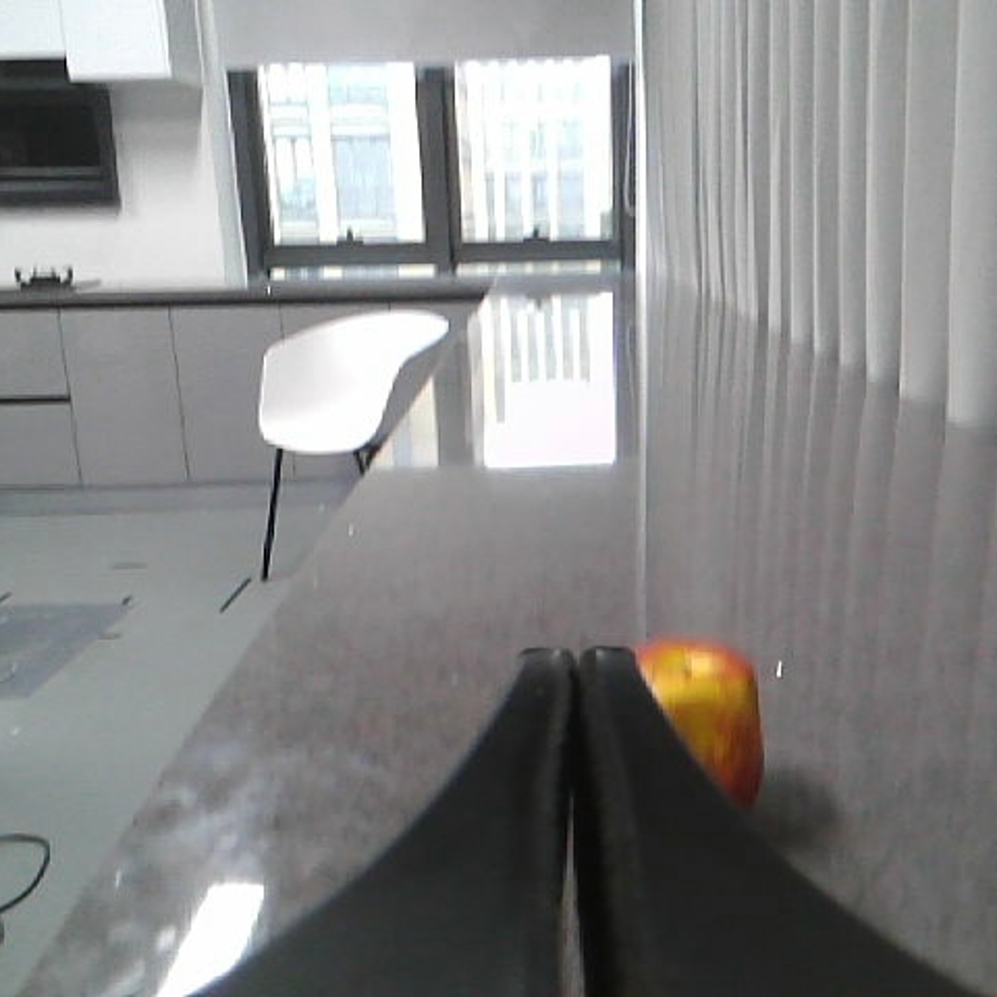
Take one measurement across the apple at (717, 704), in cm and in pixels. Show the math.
Physical size ~ 6.6 cm
Edge pixels: (675, 638), (761, 771)
Apparent size = sqrt((761 - 675)**2 + (771 - 638)**2) = 158 px
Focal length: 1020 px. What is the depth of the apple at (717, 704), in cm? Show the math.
Depth = focal length * physical size / apparent size = 1020 * 6.6 / 158 = 42.6 cm
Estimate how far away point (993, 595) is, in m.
0.66
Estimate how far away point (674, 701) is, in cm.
39.1
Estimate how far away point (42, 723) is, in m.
2.35
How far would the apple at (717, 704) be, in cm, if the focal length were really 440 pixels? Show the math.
Depth = focal length * physical size / apparent size = 440 * 6.6 / 158 = 18.4 cm
